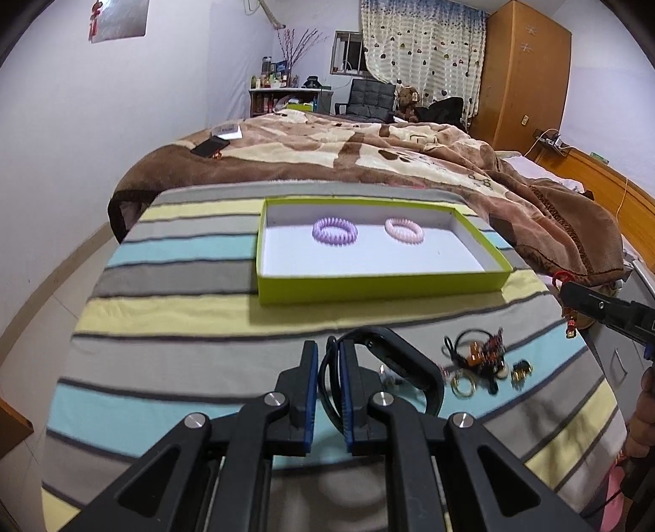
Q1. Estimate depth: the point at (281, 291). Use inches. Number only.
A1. 8.3

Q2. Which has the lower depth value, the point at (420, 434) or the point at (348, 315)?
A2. point at (420, 434)

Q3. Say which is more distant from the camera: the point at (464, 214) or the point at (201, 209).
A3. point at (464, 214)

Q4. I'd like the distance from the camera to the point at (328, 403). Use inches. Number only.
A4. 4.6

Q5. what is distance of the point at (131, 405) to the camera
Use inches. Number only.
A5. 5.0

